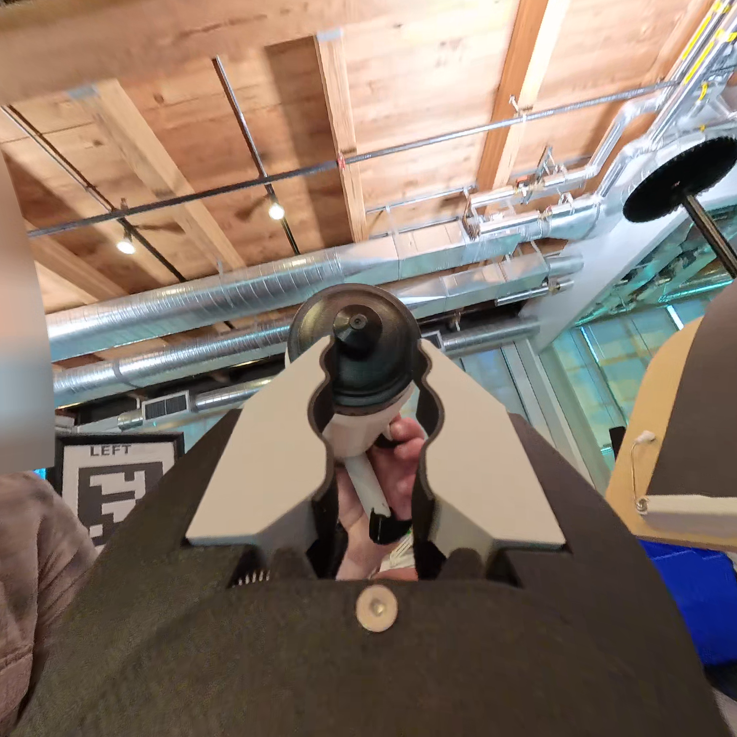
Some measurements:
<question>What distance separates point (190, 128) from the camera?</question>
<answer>2.29m</answer>
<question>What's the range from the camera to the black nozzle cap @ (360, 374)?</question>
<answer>0.15m</answer>
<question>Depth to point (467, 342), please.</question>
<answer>4.94m</answer>
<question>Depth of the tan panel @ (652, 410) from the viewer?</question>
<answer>0.32m</answer>
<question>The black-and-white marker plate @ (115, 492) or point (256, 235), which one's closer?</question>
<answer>the black-and-white marker plate @ (115, 492)</answer>
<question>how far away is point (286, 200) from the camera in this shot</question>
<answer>2.95m</answer>
